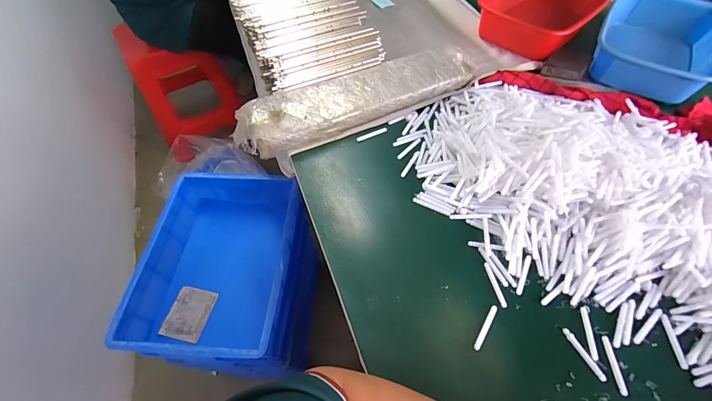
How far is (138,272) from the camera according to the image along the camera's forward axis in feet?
2.137

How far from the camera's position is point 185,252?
31.02 inches

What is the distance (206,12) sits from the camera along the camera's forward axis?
1121mm

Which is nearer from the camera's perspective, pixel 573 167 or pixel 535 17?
pixel 573 167

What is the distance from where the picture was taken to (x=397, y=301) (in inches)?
15.96

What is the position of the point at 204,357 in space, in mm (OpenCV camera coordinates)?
(-270, 279, 562)

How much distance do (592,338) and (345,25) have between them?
2.151 ft

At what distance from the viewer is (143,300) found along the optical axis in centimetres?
65.7

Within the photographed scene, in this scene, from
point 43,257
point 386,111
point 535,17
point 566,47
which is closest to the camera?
point 386,111

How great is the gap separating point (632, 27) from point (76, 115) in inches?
67.03

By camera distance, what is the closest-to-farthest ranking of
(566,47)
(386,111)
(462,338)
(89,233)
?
(462,338), (386,111), (566,47), (89,233)

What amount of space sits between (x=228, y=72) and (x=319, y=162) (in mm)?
993

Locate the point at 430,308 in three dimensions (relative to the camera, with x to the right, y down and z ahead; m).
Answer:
(0.094, 0.136, 0.399)

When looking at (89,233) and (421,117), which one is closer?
(421,117)

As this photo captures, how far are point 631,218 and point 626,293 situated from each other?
99mm

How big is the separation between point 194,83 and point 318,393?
4.444 feet

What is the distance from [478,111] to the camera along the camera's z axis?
0.559 metres

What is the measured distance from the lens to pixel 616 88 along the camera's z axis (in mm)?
608

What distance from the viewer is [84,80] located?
1.183m

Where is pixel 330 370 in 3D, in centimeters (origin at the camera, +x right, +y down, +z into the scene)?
(-2.5, 16.7, 31.0)

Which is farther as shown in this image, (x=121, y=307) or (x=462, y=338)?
(x=121, y=307)

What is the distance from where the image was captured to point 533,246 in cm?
43.3

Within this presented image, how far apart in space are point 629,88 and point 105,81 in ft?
5.661
